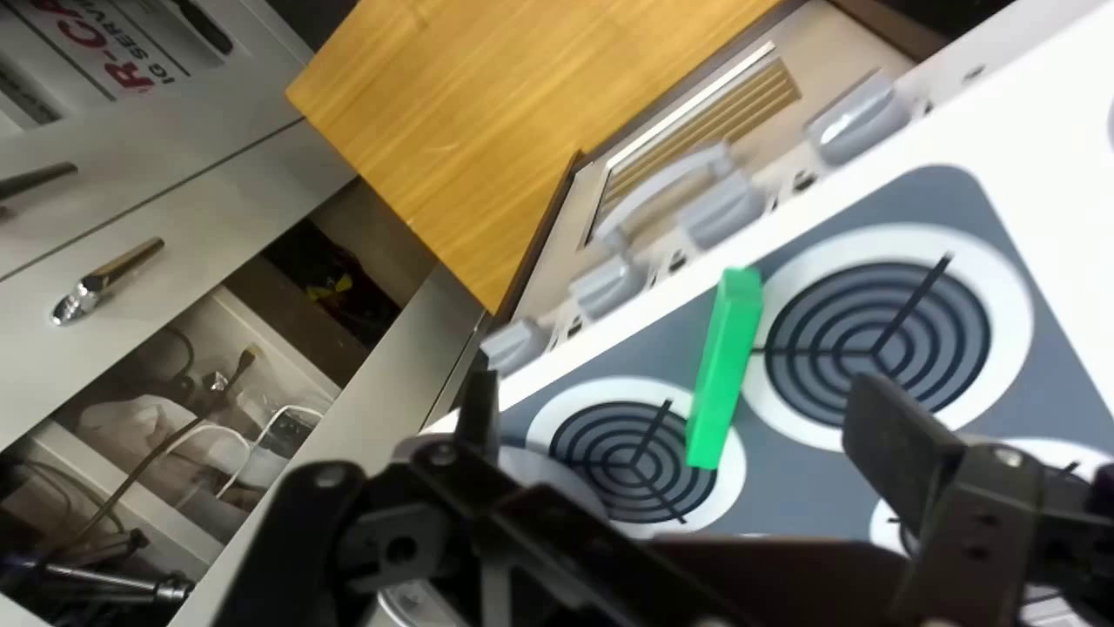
Q1. Tell me the distance between the camera and the green block at [723, 374]. Give it in millimetres.
A1. ~272 mm

Q2. Tell me the width of the green block at [723, 374] in the real world. Give it in millimetres.
A2. ~19 mm

